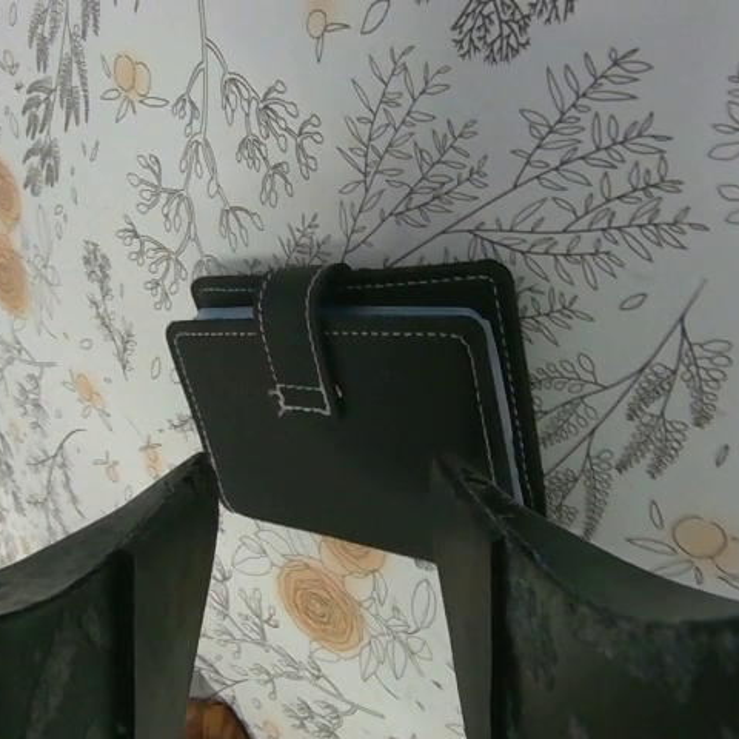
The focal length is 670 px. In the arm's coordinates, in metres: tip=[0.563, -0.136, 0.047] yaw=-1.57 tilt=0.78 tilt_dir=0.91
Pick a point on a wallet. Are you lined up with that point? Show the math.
Wallet: pixel (351, 368)
Where the gripper would land if lowered straight down: (380, 421)
Gap right in the picture ≈ -0.006 m
Gap up in the picture ≈ 0.014 m
Picture right, in the arm's axes = (cos(yaw), sin(yaw)) = (cos(-1.57), sin(-1.57)) = (0.001, -1.000)
Picture up, in the arm's axes = (-sin(yaw), cos(yaw)) = (1.000, 0.001)
Move = gap right · picture right + gap up · picture up = -0.006 · (0.001, -1.000) + 0.014 · (1.000, 0.001) = (0.014, 0.006) m
Goal = tip + move = (0.563, -0.136) + (0.014, 0.006) = (0.577, -0.130) m
Distance to move = √(0.014² + 0.006²) = 0.015 m
Lined up (within 0.02 m)? 0.015 < 0.02, so yes
